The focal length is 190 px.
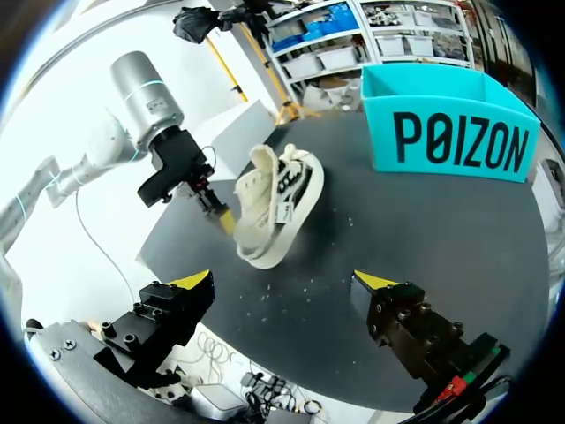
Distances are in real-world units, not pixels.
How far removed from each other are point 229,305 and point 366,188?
1.074 feet

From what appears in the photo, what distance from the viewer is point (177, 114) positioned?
0.221m

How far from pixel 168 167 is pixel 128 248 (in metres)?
1.453

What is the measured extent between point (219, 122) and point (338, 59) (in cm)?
176.5

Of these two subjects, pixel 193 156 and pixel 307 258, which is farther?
pixel 307 258

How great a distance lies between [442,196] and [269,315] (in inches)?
13.64

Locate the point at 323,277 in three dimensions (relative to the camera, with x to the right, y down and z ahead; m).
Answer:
(0.058, 0.099, 0.257)

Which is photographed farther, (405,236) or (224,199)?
(224,199)

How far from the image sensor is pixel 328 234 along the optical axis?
0.299 meters

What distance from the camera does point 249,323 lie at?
25.4 centimetres

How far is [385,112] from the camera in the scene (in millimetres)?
231

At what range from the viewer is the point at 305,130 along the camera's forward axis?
1.869ft

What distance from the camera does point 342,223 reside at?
300 millimetres

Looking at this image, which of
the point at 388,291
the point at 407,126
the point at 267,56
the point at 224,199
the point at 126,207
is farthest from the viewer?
the point at 267,56

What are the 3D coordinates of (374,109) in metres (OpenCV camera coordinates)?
(0.142, -0.156, 0.237)

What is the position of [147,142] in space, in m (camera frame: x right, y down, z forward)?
(-0.198, -0.098, 0.206)

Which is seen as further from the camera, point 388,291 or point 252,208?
point 252,208

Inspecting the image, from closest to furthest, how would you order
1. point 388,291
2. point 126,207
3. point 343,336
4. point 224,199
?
point 388,291 < point 343,336 < point 224,199 < point 126,207

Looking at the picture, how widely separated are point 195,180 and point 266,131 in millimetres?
468

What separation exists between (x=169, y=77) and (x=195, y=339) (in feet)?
7.381

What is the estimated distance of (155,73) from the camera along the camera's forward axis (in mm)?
185

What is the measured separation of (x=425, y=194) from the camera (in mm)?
254

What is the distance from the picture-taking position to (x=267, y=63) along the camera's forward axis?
1.589m
